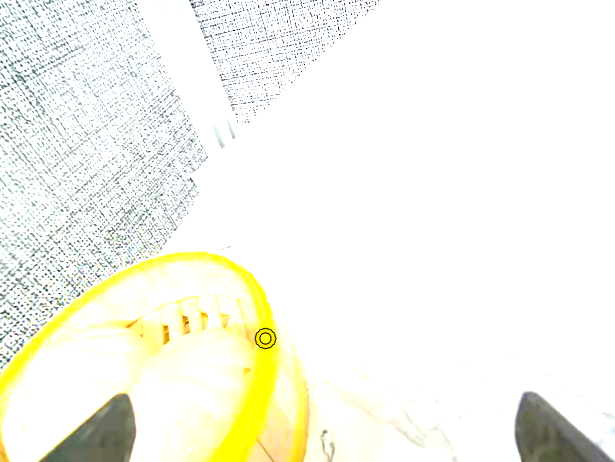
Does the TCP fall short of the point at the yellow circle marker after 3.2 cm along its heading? Yes.
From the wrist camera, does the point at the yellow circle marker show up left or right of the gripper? Left.
